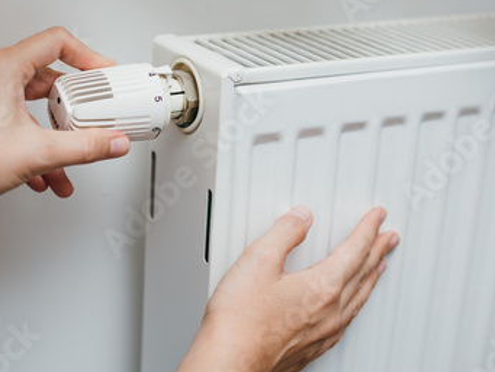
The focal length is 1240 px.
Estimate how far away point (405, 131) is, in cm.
82.4
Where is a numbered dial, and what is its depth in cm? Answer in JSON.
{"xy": [124, 99], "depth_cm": 74.7}
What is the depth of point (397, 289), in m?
0.87
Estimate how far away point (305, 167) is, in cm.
80.1
